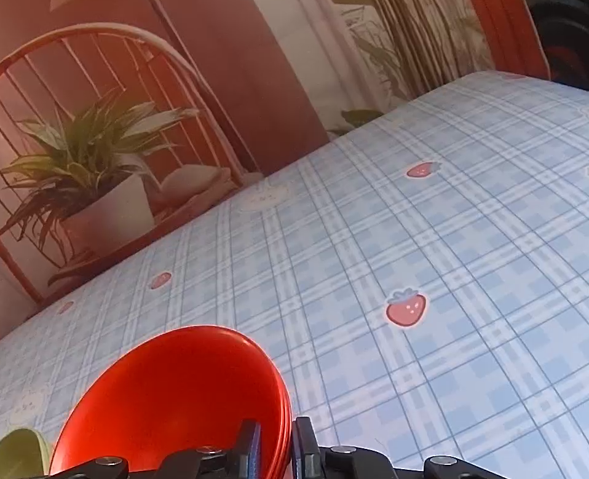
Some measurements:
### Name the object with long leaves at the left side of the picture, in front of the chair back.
A potted plant

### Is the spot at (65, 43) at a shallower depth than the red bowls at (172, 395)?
no

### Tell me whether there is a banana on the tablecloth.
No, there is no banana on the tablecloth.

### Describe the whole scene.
A tilted view shows a table surface covered in a light blue and white plaid pattern with strawberry designs. A shiny red bowl sits close to the camera, with part of a green object beside it and dark gripper parts along the bottom edge. Behind the surface are a potted plant, a chair with a rounded spindle back and some more foliage.

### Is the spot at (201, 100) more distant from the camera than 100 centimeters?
no

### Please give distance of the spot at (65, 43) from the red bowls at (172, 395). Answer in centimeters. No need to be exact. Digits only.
53

